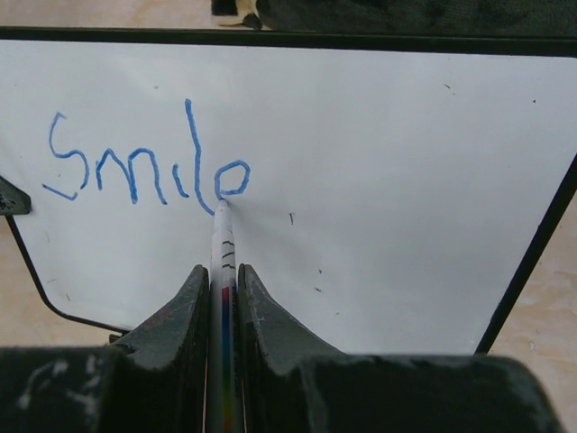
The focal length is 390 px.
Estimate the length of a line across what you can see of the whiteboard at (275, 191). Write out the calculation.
Actual span ~ 28.1 cm
Edges: (14, 184), (567, 200)
Apparent span = sqrt((567 - 14)**2 + (200 - 184)**2) = 553 px
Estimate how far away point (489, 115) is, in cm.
14.1
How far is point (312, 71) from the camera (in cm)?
15.2
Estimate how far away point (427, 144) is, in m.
0.15
